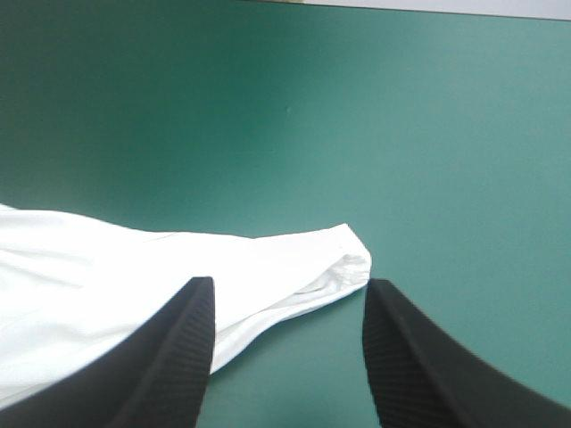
Q: How far back from the lens is the spot at (314,234)? (in m) Answer in JSON.
A: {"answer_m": 0.350}
Q: Tell me how much more distant the spot at (499,150) is than the spot at (535,298). (in m) Answer in JSON.
A: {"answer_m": 0.058}
Q: closer one? the spot at (116,119) / the spot at (35,340)
Answer in JSON.
A: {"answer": "spot at (35,340)"}
Q: The spot at (304,310) is how far from the camera? (in m) Answer in JSON.
A: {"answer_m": 0.322}
Q: Camera distance of the spot at (127,53)? (in m) Answer in JSON.
A: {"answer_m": 0.454}
Q: What is the Euclidean distance between the spot at (304,310) and the spot at (535,298)? (in m) Answer in JSON.
A: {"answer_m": 0.171}
Q: Based on this photo, what's the distance between the spot at (116,119) and the spot at (314,234)? (in m) Answer in JSON.
A: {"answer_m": 0.219}
Q: I need the actual distance from the spot at (35,340) to the spot at (499,150), not the on-screen one. (in m) Answer in JSON.
A: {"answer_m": 0.399}
